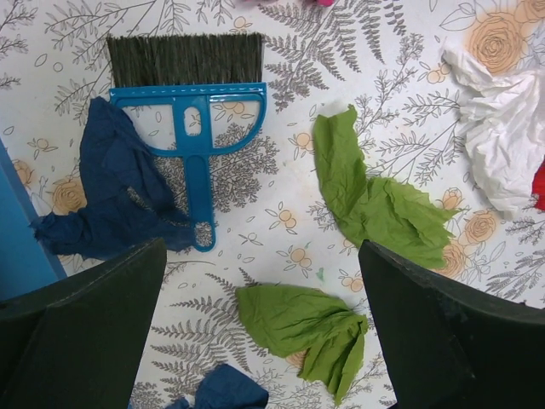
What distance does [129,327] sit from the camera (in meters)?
0.112

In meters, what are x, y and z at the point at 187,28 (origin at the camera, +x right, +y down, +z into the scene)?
(-0.053, -0.121, 0.224)

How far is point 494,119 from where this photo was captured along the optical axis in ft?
0.781

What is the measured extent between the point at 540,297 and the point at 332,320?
204 mm

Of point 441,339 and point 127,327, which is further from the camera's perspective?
point 127,327

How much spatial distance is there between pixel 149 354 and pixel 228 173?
181mm

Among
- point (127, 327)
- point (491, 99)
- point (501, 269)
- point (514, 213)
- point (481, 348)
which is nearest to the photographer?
point (481, 348)

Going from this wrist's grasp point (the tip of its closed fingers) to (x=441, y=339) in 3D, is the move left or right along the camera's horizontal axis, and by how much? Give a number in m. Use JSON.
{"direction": "right", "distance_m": 0.045}

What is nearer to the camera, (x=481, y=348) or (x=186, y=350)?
(x=481, y=348)

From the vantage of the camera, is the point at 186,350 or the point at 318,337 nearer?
the point at 318,337

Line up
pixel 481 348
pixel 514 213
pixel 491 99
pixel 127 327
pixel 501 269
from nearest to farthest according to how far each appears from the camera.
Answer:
pixel 481 348, pixel 127 327, pixel 491 99, pixel 514 213, pixel 501 269

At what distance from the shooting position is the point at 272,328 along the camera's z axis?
265 millimetres

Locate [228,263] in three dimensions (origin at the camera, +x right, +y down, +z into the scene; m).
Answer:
(-0.031, 0.046, 0.277)

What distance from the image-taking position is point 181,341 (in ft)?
0.973

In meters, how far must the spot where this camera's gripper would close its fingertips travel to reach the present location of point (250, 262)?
0.132

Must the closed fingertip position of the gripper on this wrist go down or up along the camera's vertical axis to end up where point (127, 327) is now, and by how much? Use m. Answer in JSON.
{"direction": "down", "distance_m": 0.022}

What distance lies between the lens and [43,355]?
0.069m

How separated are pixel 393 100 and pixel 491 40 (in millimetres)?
80

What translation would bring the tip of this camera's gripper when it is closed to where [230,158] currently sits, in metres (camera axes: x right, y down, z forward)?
(-0.025, -0.054, 0.102)

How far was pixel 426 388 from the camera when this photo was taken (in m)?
0.090

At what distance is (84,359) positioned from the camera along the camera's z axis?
0.278 feet

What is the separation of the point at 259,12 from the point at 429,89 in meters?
0.135

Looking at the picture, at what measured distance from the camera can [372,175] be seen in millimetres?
262

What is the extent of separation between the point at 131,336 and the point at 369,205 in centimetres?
19.0

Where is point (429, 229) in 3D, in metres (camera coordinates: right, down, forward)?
(0.128, 0.017, 0.259)

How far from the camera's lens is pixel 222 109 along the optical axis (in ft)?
0.790

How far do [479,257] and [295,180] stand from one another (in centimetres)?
18.0
